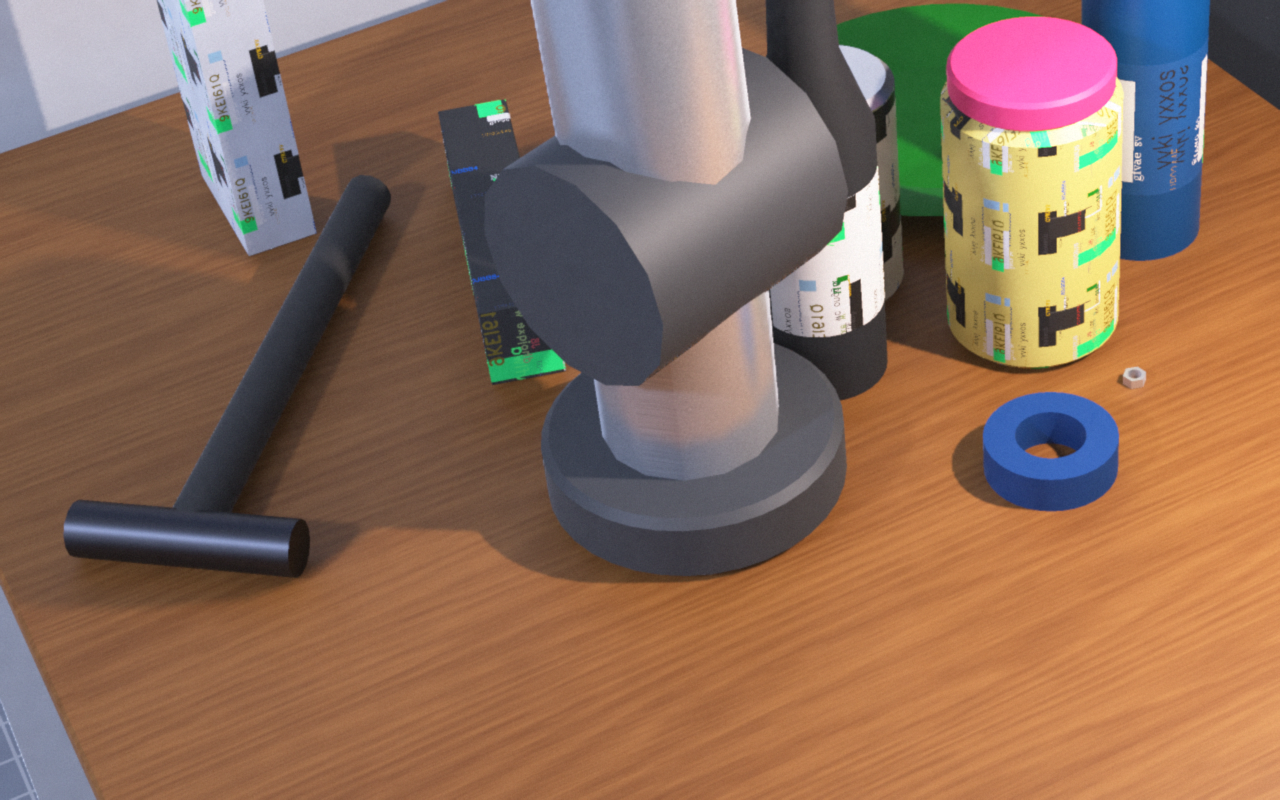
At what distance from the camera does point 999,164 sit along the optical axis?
1.13 meters

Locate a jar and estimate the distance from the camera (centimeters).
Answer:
(1032,191), 113.2 centimeters

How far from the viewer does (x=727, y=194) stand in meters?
1.03

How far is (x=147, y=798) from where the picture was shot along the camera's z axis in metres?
1.05

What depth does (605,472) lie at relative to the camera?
3.694 feet

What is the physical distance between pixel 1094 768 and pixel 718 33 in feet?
1.08

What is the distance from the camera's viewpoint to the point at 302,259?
1.34m

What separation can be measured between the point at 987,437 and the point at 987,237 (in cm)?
9.3

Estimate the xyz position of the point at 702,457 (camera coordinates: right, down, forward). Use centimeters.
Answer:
(2.8, 2.5, 110.9)

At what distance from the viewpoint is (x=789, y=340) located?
3.883 feet

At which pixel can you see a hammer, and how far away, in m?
(243,431), 1.193 m

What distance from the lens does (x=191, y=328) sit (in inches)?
51.15

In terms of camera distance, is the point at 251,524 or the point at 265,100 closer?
the point at 251,524

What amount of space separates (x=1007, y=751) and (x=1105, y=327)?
26.1 cm

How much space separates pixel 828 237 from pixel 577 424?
154 millimetres

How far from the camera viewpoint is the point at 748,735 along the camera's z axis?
3.422 feet

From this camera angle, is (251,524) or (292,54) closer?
(251,524)

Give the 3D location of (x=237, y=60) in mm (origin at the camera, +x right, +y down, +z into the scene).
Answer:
(-203, -172, 1273)
